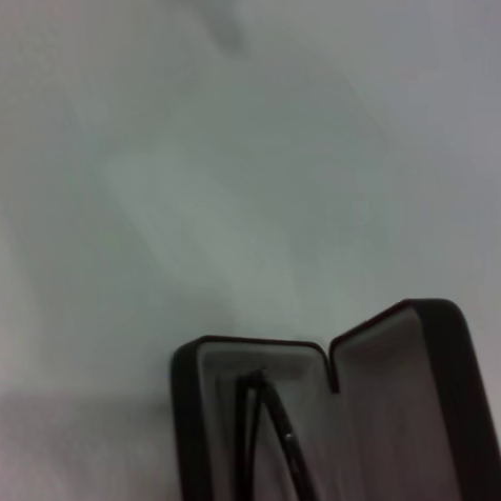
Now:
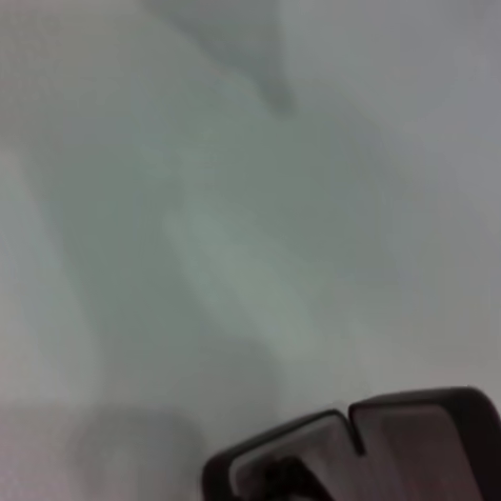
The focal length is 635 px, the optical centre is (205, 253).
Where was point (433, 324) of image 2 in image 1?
[389, 268]
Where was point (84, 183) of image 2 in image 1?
[0, 118]
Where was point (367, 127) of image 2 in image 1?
[319, 68]
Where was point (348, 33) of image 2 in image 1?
out of view
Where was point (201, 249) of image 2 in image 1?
[136, 190]
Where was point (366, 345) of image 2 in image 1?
[318, 289]
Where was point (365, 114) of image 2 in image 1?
[316, 54]
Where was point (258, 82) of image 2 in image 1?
[198, 18]
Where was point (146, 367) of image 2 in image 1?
[74, 312]
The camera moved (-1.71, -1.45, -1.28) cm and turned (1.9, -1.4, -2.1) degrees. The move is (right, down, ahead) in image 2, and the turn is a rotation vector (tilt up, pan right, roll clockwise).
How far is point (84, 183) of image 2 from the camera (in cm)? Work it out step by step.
In image 1: (0, 118)
Lens distortion: small
With the camera's turn undone = (0, 118) rotated by (-1.9, 1.4, 2.1) degrees = (23, 134)
Disparity in x = 23 - 84 = -61 px
Pixels from centre = 23 - 205 = -182 px
Depth = (focal length * move right - pixels from centre * move ahead) / disparity = (635 * (-1.71) - (-182) * (-1.28)) / (-61) = (-1085.85 - 232.96) / (-61) = -1318.81 / (-61) = 21.6 cm
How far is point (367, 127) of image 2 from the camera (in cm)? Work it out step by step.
In image 1: (319, 68)
Lens distortion: small
With the camera's turn undone = (319, 68) rotated by (-1.9, 1.4, 2.1) degrees = (340, 94)
Disparity in y = 94 - 127 = -33 px
Pixels from centre = 94 - 253 = -159 px
Depth = (focal length * move down - pixels from centre * move ahead) / disparity = (635 * (-1.45) - (-159) * (-1.28)) / (-33) = (-920.75 - 203.52) / (-33) = -1124.27 / (-33) = 34.1 cm
